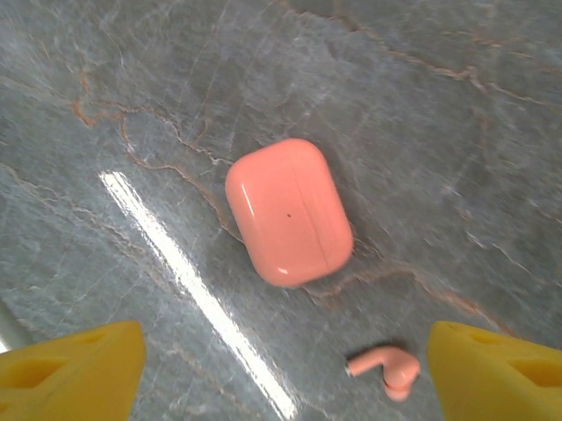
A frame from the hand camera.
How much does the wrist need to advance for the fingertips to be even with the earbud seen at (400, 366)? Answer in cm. 3.7
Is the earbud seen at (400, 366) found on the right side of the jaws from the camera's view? yes
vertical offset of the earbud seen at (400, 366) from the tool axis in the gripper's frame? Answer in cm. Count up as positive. -5.8
